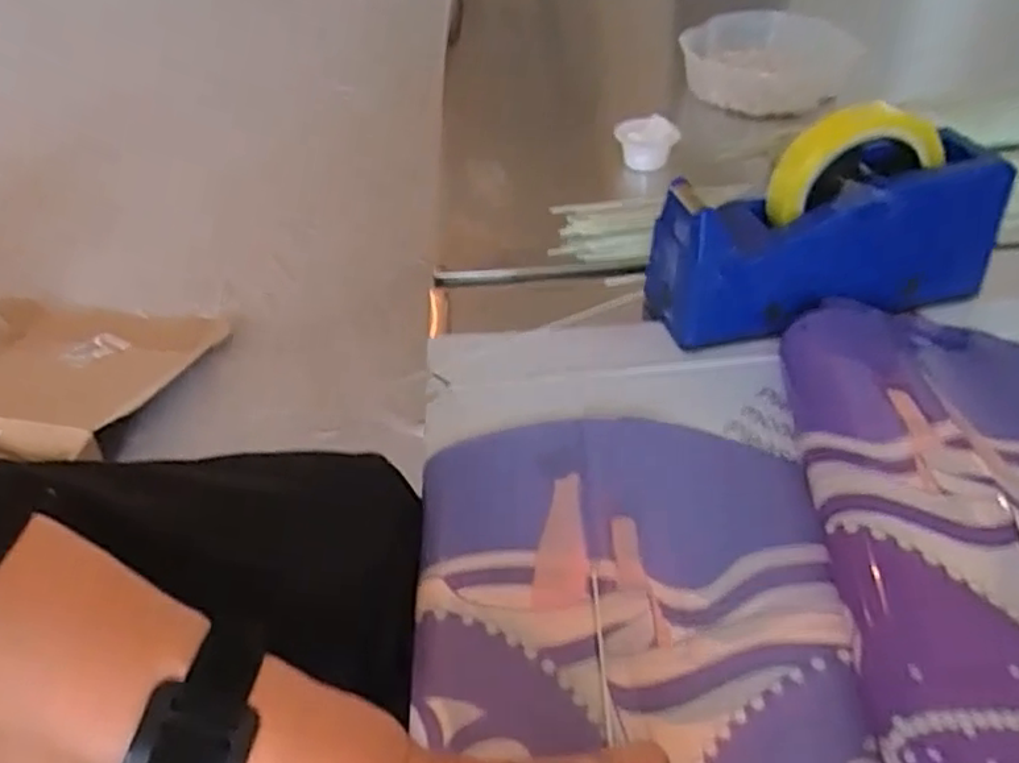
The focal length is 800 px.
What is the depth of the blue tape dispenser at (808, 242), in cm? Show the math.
Opposite edges: (649, 253), (1015, 182)
Physical size ~ 23.2 cm
Size in pixels = sqrt((1015 - 649)**2 + (253 - 182)**2) = 373 px
Distance from the camera = focal length * physical size / size in pixels = 800 * 23.2 / 373 = 49.8 cm
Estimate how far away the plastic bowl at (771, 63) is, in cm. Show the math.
Opposite edges: (680, 49), (863, 49)
Physical size ~ 18.1 cm
Size in pixels = 863 - 680 = 183 px
Distance from the camera = focal length * physical size / size in pixels = 800 * 18.1 / 183 = 79.1 cm
